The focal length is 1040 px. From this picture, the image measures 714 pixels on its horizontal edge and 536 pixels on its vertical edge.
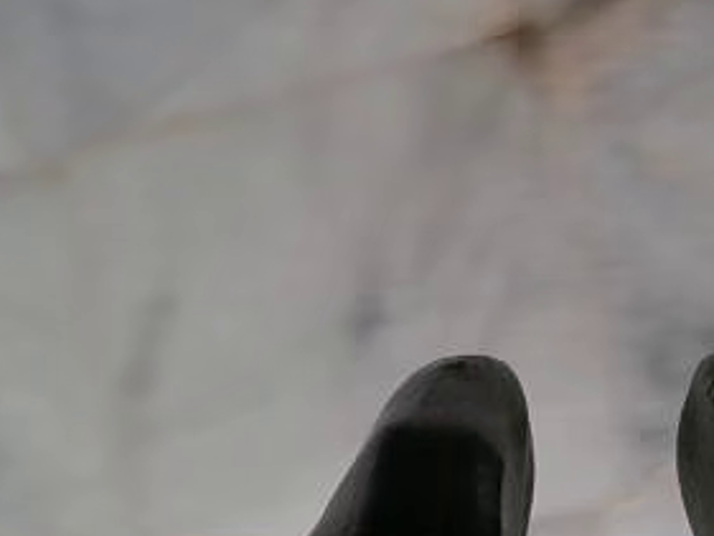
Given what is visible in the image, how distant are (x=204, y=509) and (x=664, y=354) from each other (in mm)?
390

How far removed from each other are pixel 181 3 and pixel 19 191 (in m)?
0.21

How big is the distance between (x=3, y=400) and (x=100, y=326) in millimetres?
111

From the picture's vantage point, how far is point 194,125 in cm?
84.4

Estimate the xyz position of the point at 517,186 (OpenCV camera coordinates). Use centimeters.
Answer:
(10.7, -5.3, 68.0)

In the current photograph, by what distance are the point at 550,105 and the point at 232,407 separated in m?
0.34

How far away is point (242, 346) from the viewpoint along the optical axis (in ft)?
2.66

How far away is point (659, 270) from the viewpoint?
2.083 feet

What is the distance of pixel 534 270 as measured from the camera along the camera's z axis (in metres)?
0.67

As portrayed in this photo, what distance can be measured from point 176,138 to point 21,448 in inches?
11.32

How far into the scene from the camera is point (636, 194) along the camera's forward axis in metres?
0.64

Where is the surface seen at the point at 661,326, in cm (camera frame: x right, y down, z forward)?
(19.3, 3.7, 63.4)

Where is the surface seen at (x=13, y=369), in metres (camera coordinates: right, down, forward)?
(-0.277, 0.085, 0.900)

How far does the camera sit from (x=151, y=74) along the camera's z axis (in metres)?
0.86

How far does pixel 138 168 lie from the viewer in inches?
33.95

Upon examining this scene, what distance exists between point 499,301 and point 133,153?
343mm

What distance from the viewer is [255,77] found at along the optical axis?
2.696 ft

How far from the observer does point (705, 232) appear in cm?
62.3
